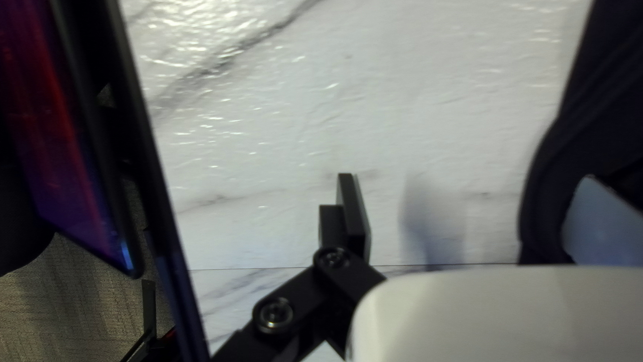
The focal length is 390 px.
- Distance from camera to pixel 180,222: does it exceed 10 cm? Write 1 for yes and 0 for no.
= 1
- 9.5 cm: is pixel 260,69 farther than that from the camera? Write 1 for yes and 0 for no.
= 1
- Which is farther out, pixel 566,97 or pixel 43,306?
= pixel 43,306
